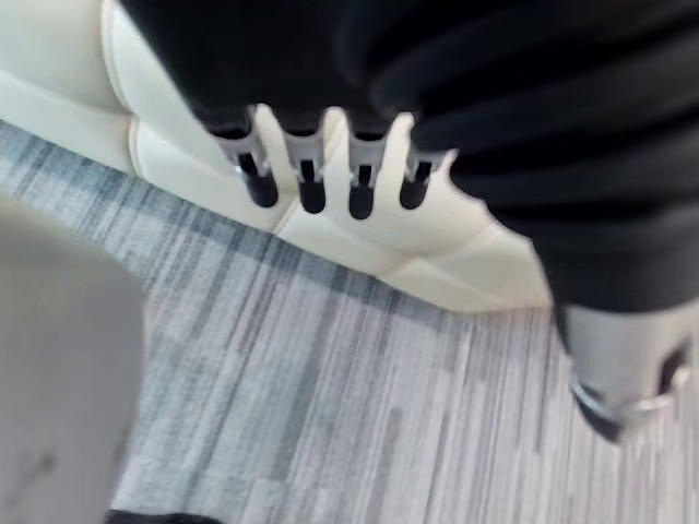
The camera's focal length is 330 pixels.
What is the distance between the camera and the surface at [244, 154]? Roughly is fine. ~6 inches.
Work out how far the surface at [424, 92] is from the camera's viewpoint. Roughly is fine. ~3 inches.
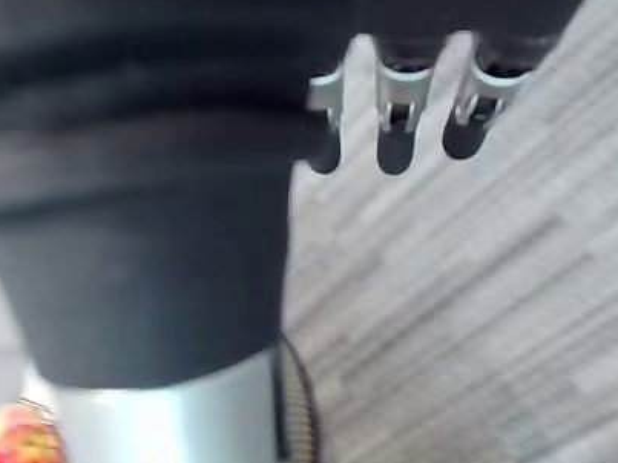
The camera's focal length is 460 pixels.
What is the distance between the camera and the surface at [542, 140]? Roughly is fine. ~27 inches.
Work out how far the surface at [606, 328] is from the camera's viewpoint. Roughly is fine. ~22 inches.
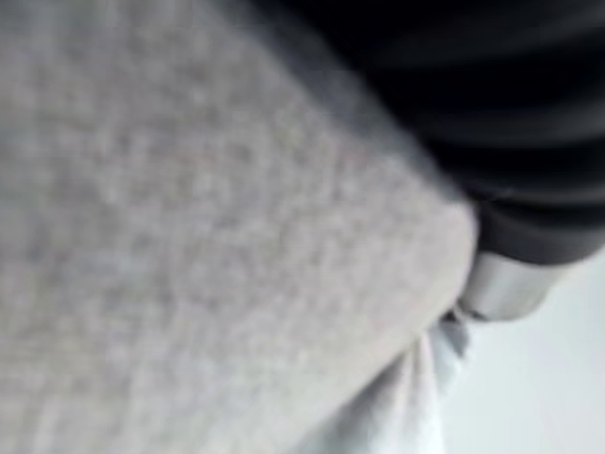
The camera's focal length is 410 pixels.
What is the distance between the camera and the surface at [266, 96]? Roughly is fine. ~2 inches.
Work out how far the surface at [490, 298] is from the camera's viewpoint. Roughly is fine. ~4 inches.
